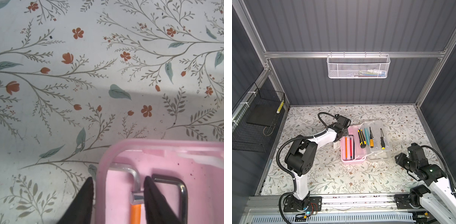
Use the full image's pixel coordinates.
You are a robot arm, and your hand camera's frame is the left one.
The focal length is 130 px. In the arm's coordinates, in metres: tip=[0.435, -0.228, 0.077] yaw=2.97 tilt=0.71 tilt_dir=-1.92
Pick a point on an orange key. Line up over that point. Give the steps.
Orange key: at (136, 210)
Where the gripper would land: (110, 171)
Error right in the image ≈ 0.029 m
Error up in the image ≈ -0.038 m
Image right, in the arm's axes = (cos(yaw), sin(yaw)) = (cos(2.97), sin(2.97)) = (-0.985, 0.171)
Image up, in the arm's axes = (-sin(yaw), cos(yaw)) = (-0.171, -0.985)
Move = error right · image right + error up · image up = 0.029 · (-0.985, 0.171) + (-0.038) · (-0.171, -0.985) = (-0.022, 0.042) m
Target = tip + move = (0.435, -0.228) + (-0.022, 0.042) = (0.413, -0.186) m
Distance to move = √((-0.022)² + 0.042²) = 0.047 m
Lined up to begin with (within 0.02 m)? 0.047 ≥ 0.02, so no
